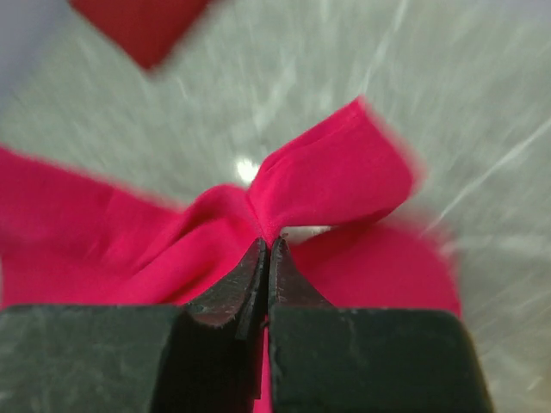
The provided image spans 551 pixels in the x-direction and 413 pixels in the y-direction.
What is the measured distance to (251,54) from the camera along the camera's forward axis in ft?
1.611

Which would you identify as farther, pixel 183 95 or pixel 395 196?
pixel 183 95

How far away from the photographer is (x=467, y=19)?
16.09 inches

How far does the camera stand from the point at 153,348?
3.2cm

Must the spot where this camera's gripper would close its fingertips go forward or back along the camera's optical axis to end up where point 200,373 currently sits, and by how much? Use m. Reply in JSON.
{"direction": "back", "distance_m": 0.106}

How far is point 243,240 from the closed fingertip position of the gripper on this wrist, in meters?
0.110

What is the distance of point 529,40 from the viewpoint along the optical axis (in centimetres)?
38.0

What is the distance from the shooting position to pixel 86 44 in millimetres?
610

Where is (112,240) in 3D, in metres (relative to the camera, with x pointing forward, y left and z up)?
(0.289, 0.146, -0.031)

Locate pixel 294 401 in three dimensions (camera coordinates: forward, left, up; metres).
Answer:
(0.029, -0.001, -0.017)

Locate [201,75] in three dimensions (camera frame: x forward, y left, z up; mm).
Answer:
(509, 122, 195)

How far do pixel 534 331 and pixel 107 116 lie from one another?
62.3 centimetres

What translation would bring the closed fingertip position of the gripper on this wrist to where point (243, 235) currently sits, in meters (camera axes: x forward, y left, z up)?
(0.107, 0.024, -0.005)

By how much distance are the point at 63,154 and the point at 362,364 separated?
25.31 inches

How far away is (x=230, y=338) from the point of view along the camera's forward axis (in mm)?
46

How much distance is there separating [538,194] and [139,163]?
1.627 ft

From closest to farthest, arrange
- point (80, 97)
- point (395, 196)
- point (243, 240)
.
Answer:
point (395, 196), point (243, 240), point (80, 97)

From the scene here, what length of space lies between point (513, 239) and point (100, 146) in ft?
1.859

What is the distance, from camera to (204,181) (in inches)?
17.95

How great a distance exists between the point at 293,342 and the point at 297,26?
52.4 centimetres

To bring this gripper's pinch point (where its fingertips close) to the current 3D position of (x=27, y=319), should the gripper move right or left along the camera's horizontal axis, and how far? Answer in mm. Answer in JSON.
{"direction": "left", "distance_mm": 20}

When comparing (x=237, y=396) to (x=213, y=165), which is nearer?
(x=237, y=396)

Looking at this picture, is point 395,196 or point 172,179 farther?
point 172,179

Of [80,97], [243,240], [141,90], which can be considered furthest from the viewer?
[80,97]

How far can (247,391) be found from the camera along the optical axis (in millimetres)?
71

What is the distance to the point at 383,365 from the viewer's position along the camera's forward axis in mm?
30

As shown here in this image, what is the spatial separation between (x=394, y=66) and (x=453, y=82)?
0.236 ft
